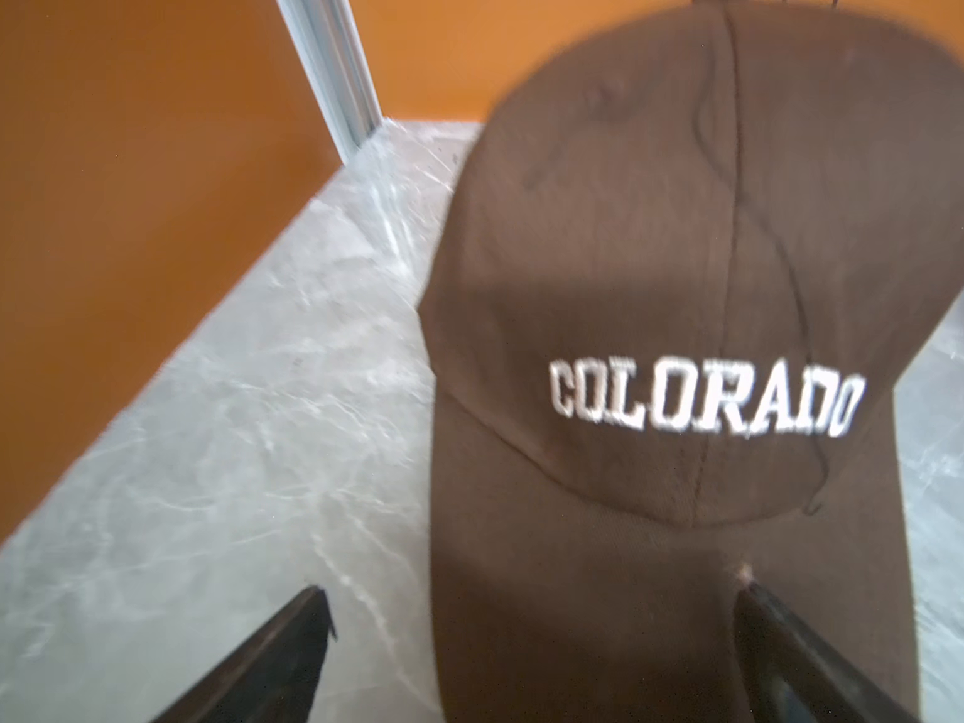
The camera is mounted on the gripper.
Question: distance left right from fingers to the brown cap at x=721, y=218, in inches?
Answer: 1.4 to the right

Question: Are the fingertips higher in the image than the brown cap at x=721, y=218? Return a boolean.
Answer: false

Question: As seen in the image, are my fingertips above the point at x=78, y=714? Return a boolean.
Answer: true

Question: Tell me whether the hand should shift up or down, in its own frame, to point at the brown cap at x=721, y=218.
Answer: up

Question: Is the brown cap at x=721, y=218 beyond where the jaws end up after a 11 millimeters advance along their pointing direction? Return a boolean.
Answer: true

